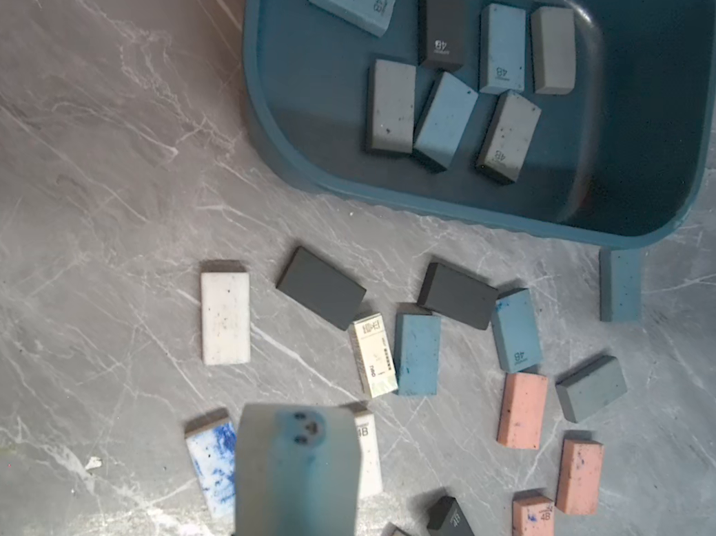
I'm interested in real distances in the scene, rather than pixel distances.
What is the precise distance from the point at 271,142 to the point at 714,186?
347 millimetres

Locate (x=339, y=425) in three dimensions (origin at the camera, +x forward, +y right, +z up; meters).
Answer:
(0.082, -0.004, -0.027)

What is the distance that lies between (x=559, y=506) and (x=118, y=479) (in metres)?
0.275

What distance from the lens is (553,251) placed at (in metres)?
0.321

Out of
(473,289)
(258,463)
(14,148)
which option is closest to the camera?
(258,463)

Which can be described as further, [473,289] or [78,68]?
[473,289]

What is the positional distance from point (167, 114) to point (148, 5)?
0.164ft

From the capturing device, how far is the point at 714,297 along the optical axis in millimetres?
377

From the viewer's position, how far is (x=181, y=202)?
230 millimetres

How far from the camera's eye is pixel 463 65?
290 mm

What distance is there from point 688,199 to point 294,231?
205mm

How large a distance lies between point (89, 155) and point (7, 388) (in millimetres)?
112

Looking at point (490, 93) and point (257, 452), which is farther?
point (490, 93)

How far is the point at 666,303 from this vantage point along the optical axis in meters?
0.358

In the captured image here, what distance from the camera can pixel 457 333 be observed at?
0.956 feet

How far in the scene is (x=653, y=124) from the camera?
296 mm

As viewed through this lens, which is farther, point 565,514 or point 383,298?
point 565,514

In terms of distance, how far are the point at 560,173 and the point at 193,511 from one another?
289 mm

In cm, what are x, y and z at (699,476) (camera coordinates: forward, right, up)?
(37.0, 24.8, -14.6)

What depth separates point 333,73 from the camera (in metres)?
0.260

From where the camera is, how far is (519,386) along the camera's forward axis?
11.69 inches

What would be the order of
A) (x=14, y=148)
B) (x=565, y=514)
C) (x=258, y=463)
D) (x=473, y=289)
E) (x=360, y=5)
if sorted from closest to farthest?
(x=258, y=463), (x=14, y=148), (x=360, y=5), (x=473, y=289), (x=565, y=514)

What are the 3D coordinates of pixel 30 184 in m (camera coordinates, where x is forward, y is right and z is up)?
(0.203, -0.155, 0.037)
